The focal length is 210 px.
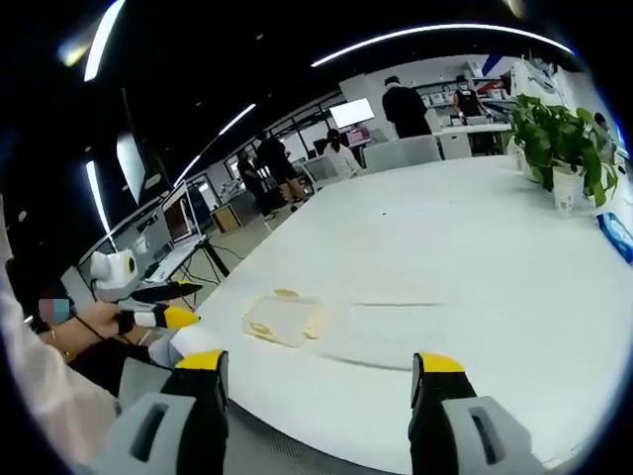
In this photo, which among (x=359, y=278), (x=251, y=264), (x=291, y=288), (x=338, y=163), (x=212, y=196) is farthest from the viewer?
(x=212, y=196)

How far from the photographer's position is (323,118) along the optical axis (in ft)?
14.96

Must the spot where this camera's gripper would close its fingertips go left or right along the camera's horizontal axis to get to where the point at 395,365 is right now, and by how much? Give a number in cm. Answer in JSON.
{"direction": "right", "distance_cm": 8.6}

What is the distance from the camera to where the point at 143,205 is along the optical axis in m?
4.23

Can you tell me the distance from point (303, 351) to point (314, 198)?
0.95 meters

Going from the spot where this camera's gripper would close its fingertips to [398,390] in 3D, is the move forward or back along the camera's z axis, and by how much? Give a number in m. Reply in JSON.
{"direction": "forward", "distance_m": 0.066}

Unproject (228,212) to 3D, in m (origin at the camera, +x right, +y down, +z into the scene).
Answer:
(-2.097, -0.951, 4.512)

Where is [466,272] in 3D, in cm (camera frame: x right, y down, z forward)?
(25.2, 3.4, 28.9)

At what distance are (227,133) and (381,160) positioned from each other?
516.6 cm

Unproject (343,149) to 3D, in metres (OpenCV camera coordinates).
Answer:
(0.297, -1.205, 2.217)

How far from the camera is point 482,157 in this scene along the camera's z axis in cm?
74.2

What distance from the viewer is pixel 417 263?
0.36 m

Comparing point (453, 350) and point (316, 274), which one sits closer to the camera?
point (453, 350)

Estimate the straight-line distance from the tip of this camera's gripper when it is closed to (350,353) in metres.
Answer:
0.17

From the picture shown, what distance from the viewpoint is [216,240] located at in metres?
4.69

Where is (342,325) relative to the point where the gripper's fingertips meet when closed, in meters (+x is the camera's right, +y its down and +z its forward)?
(0.028, 0.062, 0.194)

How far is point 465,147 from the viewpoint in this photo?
6.086 ft

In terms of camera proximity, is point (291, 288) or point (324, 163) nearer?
point (291, 288)

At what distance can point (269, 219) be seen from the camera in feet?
13.69

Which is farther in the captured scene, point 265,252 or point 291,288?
point 265,252

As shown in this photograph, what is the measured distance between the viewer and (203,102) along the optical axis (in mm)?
2710

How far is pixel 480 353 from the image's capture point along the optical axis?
0.17 meters

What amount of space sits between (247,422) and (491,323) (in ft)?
1.21

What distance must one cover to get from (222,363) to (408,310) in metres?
0.28

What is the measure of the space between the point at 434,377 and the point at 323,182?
2.41 metres

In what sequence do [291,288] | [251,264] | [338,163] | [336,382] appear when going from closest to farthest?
[336,382], [291,288], [251,264], [338,163]

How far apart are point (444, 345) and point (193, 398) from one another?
10.61 inches
